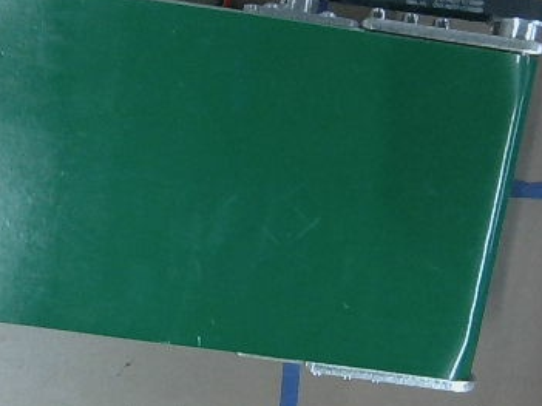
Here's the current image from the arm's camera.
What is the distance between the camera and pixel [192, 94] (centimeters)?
~31.1 cm

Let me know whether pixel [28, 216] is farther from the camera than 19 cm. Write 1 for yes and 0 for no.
1

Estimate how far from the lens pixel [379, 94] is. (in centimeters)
~31.5 cm

